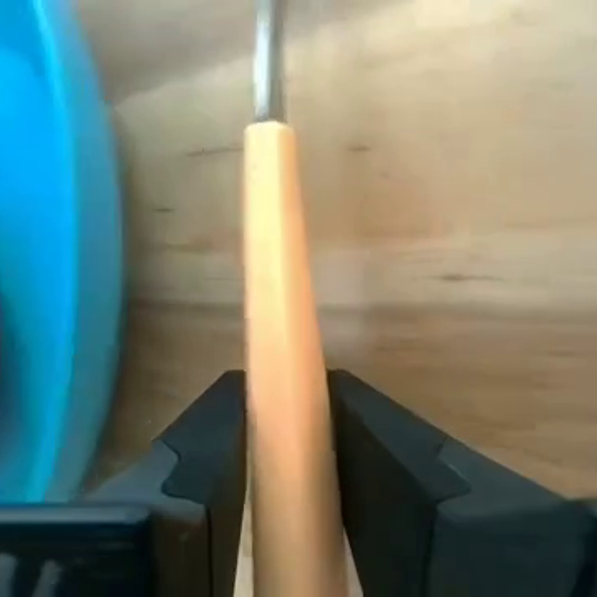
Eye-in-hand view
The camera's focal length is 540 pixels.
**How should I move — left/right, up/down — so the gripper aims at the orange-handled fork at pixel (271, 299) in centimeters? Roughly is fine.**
Slide 0 cm to the left and 2 cm up.

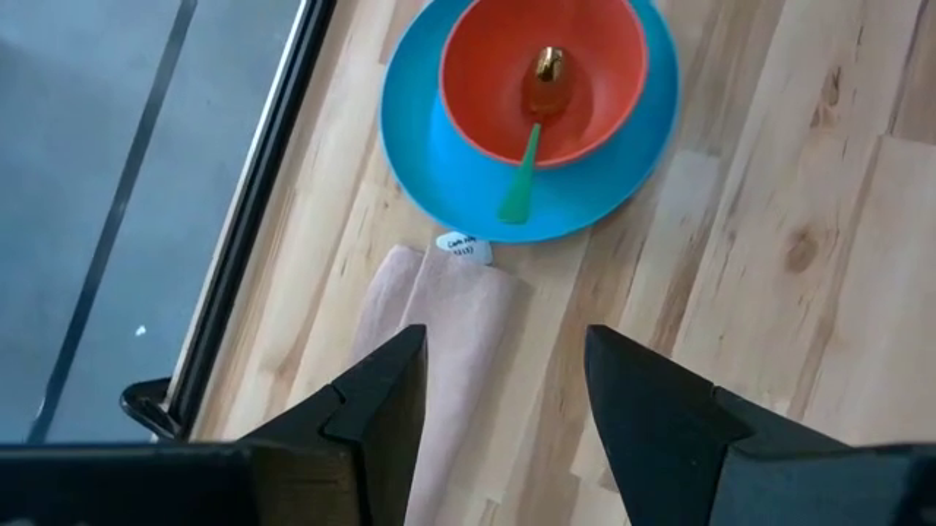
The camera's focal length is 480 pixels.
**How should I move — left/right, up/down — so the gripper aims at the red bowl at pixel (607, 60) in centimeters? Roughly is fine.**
Slide 10 cm to the right and 8 cm up.

